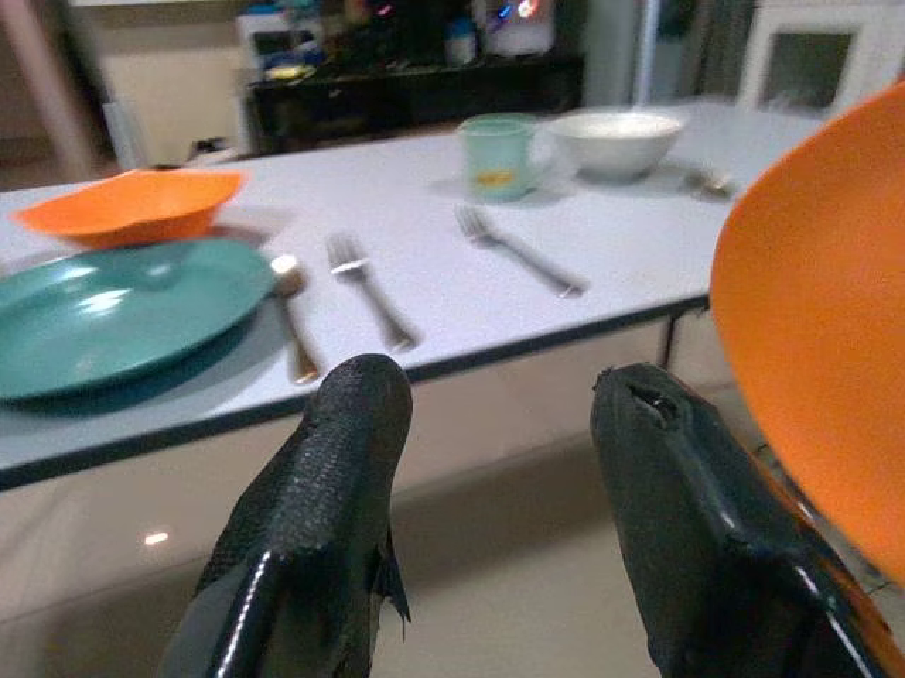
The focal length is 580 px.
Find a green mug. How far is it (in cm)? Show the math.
Location: (501, 173)
Edges: (466, 158), (530, 156)
Size in the image = sqrt((530 - 466)^2 + (158 - 156)^2) = 64 px
Physical size ≈ 7.6 cm
Depth = focal length * physical size / size in the image = 580 * 7.6 / 64 = 68.9 cm
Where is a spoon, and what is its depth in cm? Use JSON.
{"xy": [290, 283], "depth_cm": 46.5}
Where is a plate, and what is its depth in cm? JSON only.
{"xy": [92, 318], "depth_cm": 42.2}
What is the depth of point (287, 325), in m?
0.418
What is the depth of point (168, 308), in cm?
43.6
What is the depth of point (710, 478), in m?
0.065
